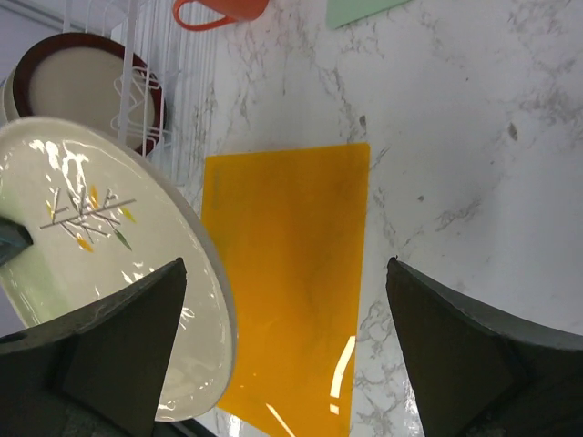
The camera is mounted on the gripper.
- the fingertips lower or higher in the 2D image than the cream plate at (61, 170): Lower
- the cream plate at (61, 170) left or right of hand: Left
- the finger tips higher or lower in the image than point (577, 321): Higher
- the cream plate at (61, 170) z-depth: 21 cm
